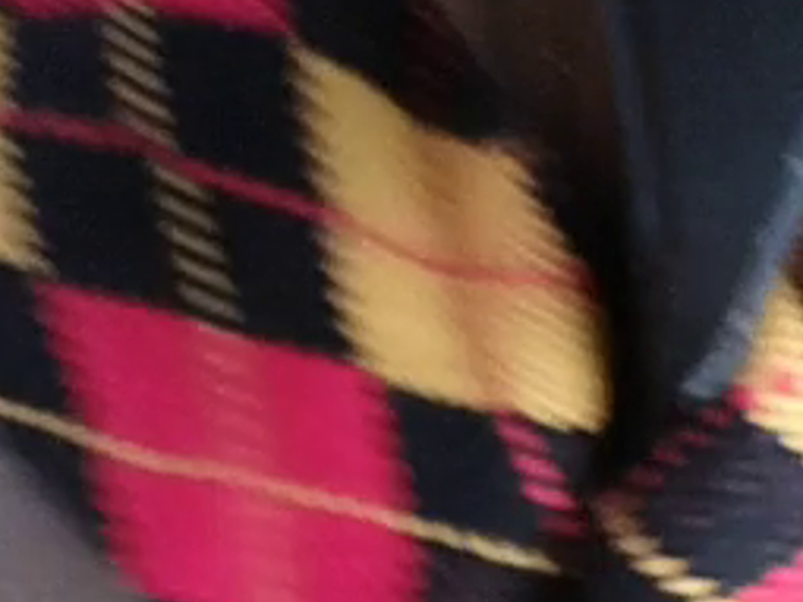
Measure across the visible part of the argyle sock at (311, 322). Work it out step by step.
Actual span ~ 7.3 cm
Endpoints: (109, 553), (504, 103)
Span in the image = sqrt((504 - 109)**2 + (553 - 103)**2) = 599 px
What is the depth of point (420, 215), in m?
0.122
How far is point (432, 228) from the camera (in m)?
0.122
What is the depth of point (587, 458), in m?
0.120
